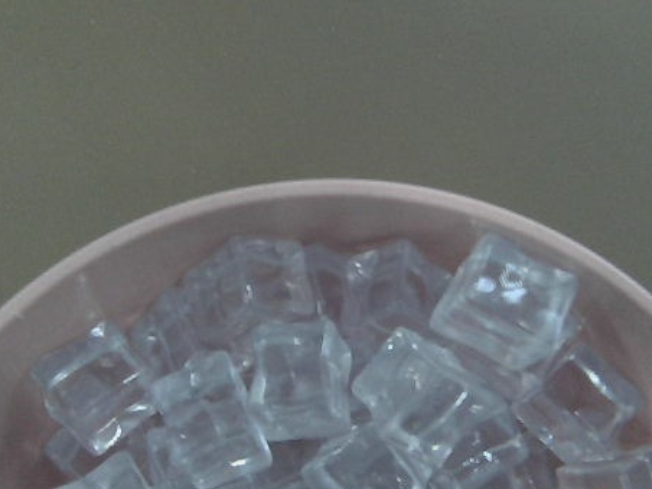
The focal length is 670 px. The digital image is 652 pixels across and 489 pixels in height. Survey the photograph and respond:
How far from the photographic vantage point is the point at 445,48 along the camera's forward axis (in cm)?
24.5

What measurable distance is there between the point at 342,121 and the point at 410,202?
4.16 inches

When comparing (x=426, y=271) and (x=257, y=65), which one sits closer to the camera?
(x=426, y=271)

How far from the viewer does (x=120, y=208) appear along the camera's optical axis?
0.24 meters

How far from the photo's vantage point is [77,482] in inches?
6.54

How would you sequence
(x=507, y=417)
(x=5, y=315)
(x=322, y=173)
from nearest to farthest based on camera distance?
(x=5, y=315), (x=507, y=417), (x=322, y=173)

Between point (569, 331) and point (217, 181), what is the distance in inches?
5.32

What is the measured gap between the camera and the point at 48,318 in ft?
0.49

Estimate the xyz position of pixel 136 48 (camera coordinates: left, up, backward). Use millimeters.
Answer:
(67, 70, -247)

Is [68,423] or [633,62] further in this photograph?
[633,62]

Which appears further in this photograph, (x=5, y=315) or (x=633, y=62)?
(x=633, y=62)

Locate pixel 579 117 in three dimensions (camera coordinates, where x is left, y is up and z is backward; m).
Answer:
(-0.091, 0.046, -0.241)

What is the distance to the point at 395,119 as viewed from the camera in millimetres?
242

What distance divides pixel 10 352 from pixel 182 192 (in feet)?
0.34

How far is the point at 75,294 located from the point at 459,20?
0.555 feet

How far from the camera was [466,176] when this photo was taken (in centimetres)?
23.9

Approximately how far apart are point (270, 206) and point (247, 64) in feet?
0.38

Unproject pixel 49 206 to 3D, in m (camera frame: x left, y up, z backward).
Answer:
(0.096, 0.013, -0.241)

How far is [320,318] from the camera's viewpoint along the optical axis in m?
0.17

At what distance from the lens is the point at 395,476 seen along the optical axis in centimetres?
16.3

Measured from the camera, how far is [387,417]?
0.535ft

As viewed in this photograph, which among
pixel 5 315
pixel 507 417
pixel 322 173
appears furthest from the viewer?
pixel 322 173

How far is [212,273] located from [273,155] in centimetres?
8.7
